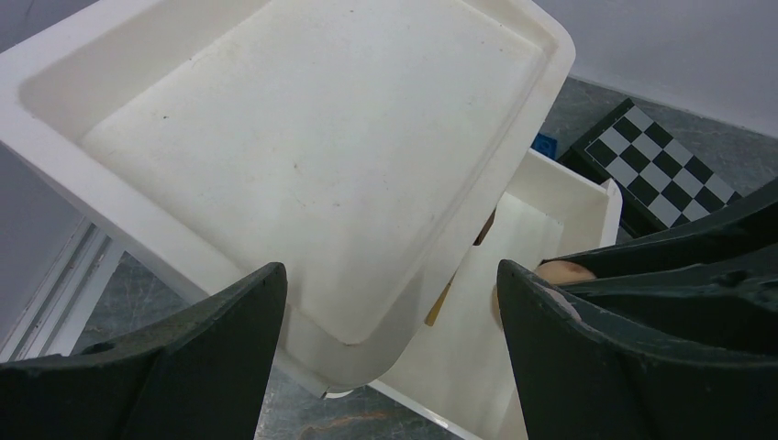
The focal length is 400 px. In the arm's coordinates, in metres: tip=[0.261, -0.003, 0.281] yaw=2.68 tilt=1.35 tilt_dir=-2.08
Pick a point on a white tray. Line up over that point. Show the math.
White tray: pixel (295, 132)
Spot straight below the gripper: (377, 296)
Error right in the image ≈ -0.044 m
Error up in the image ≈ 0.084 m
Image right, in the arm's axes = (cos(yaw), sin(yaw)) = (cos(2.68), sin(2.68)) = (-0.895, 0.445)
Image up, in the arm's axes = (-sin(yaw), cos(yaw)) = (-0.445, -0.895)
Move = error right × image right + error up × image up = -0.044 × (-0.895, 0.445) + 0.084 × (-0.445, -0.895) = (0.002, -0.095) m
Target = tip + move = (0.261, -0.003) + (0.002, -0.095) = (0.263, -0.098) m
Distance to move = √(0.002² + (-0.095)²) = 0.095 m
Lined up already (within 0.02 m)? 0.095 ≥ 0.02, so no
